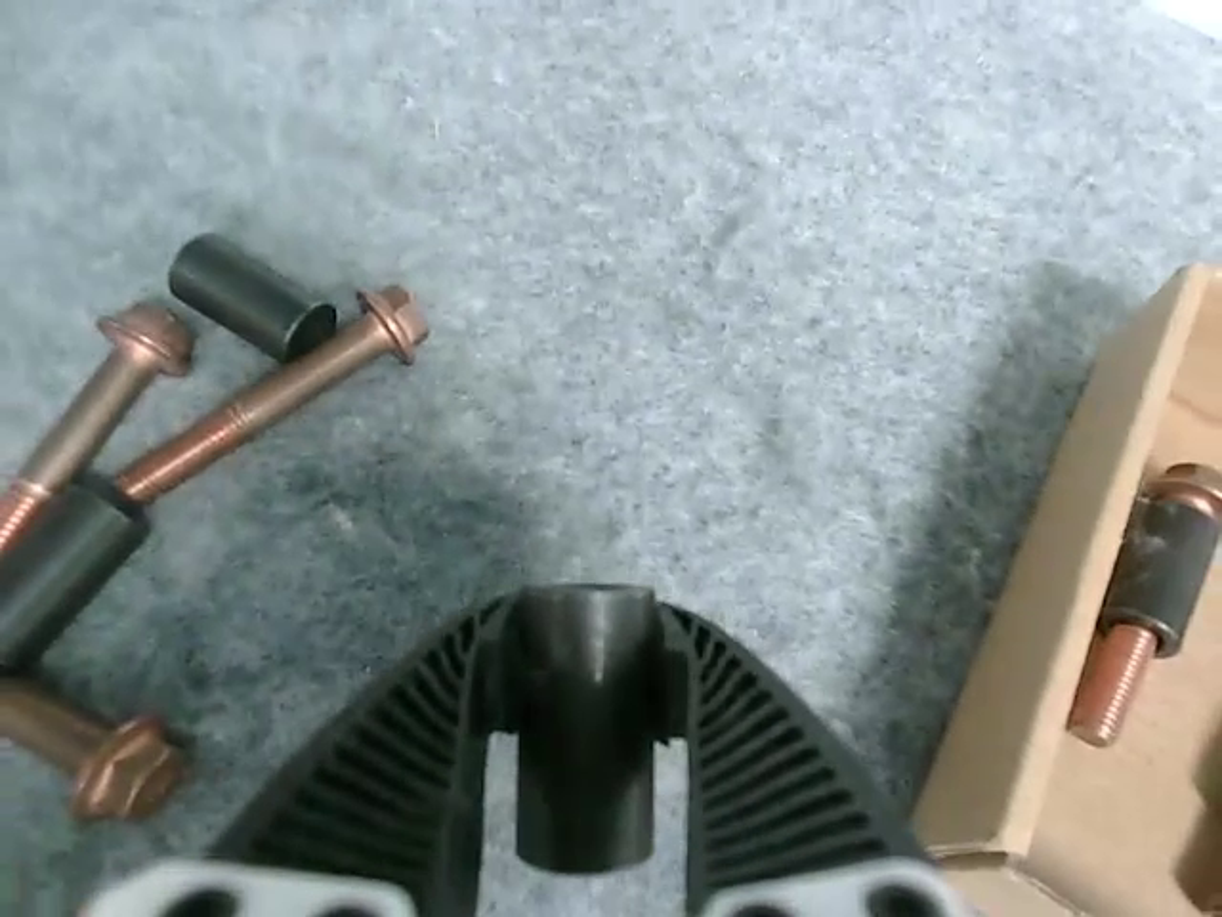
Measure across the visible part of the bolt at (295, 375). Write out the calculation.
True size ≈ 7.0 cm
Edges: (122, 469), (416, 310)
Apparent size = sqrt((416 - 122)^2 + (469 - 310)^2) = 334 px
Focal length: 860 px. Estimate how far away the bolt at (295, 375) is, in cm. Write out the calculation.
Depth = focal length * true size / apparent size = 860 * 7.0 / 334 = 18.0 cm
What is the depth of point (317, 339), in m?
0.20
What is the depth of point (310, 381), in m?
0.19
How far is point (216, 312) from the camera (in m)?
0.20
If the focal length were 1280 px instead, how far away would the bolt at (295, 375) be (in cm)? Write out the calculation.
Depth = focal length * true size / apparent size = 1280 * 7.0 / 334 = 26.8 cm
